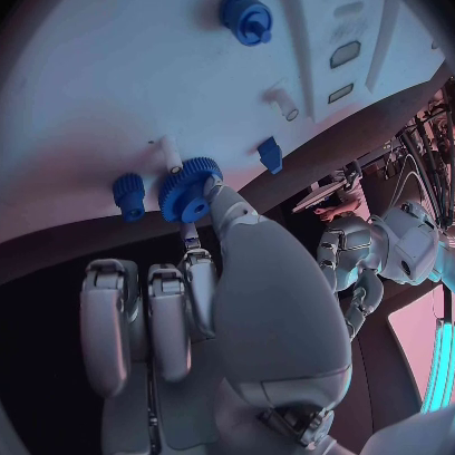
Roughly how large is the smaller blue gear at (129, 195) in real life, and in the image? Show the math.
True size ~ 2.5 cm
Opposite edges: (124, 175), (135, 219)
Size in the image = sqrt((135 - 124)**2 + (219 - 175)**2) = 45 px
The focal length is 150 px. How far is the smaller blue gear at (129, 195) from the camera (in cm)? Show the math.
Distance = focal length * true size / size in the image = 150 * 2.5 / 45 = 8.3 cm
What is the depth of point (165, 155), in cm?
7.4
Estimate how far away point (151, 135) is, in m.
0.066
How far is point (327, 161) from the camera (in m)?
0.263
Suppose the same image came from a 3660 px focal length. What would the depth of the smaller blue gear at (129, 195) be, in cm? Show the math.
Distance = focal length * true size / size in the image = 3660 * 2.5 / 45 = 203.3 cm
